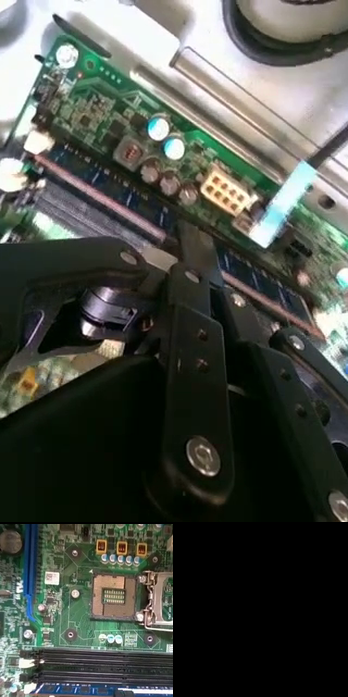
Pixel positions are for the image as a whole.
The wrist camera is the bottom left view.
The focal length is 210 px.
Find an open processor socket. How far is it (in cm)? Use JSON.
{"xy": [111, 597], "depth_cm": 19.5}
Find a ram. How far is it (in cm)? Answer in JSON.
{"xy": [98, 689], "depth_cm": 18.6}
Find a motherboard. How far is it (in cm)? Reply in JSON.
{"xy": [71, 619], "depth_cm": 19.5}
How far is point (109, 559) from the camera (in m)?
0.19
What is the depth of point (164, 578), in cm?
19.1
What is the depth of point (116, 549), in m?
0.19
